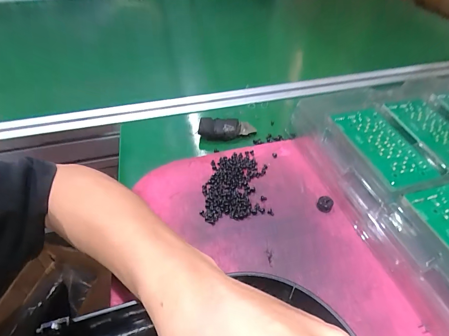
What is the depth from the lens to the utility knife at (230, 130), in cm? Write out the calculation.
Edges: (198, 128), (256, 130)
Physical span parallel to the image plane ≈ 7.5 cm
Span in pixels = √((256 - 198)² + (130 - 128)²) = 58 px
Focal length ≈ 290 px
Depth = focal length × physical span / span in pixels = 290 × 7.5 / 58 = 37.5 cm
